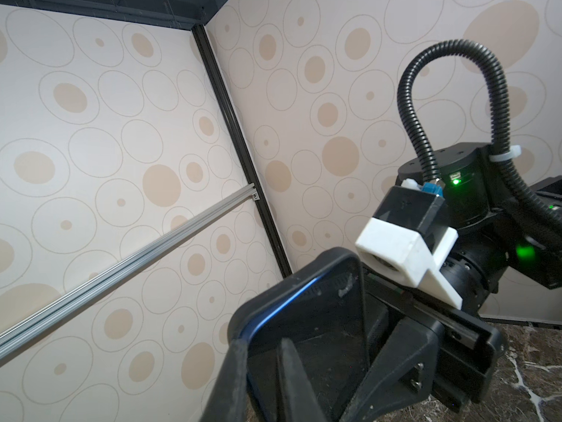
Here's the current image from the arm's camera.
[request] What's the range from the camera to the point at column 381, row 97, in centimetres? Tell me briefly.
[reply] The camera is separated from the point at column 381, row 97 by 61.4 cm.
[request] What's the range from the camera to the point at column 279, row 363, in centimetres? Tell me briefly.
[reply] The camera is separated from the point at column 279, row 363 by 8.2 cm.
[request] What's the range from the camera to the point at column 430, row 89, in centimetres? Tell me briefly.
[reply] The camera is separated from the point at column 430, row 89 by 56.5 cm.
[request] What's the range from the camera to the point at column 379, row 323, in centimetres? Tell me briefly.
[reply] The camera is separated from the point at column 379, row 323 by 18.6 cm.
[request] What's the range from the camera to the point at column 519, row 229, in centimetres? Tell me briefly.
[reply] The camera is separated from the point at column 519, row 229 by 21.4 cm.
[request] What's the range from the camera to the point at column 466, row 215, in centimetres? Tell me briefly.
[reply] The camera is separated from the point at column 466, row 215 by 21.1 cm.
